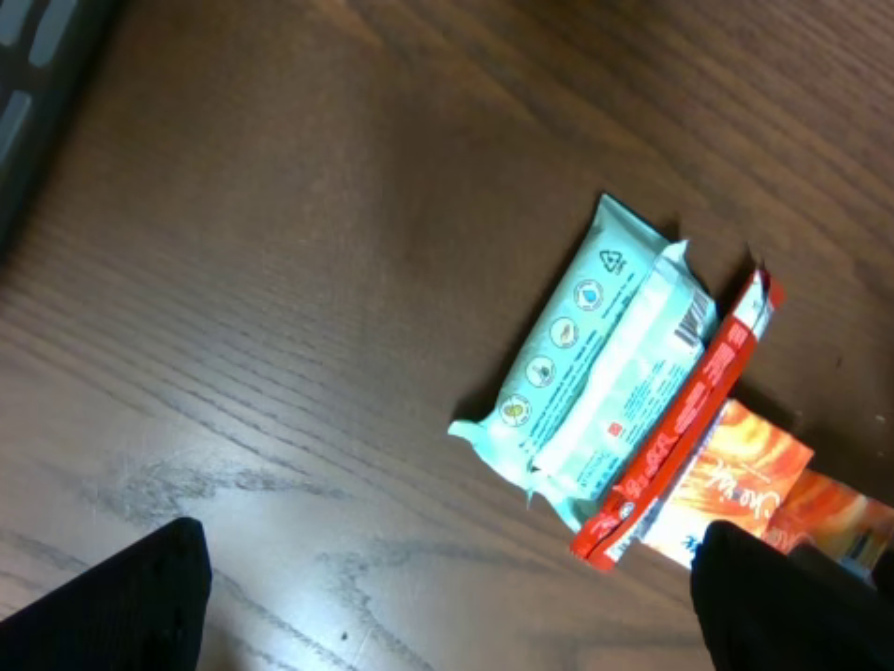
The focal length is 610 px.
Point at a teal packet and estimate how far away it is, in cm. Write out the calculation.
Pixel: (611, 353)
Endpoints: (513, 484), (672, 244)
Apparent span = √((672 − 513)² + (484 − 244)²) = 288 px
Actual span ≈ 12.3 cm
Depth = focal length × actual span / apparent span = 610 × 12.3 / 288 = 26.1 cm
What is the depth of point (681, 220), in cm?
27.6
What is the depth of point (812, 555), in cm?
24.3
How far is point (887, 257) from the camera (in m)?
0.29
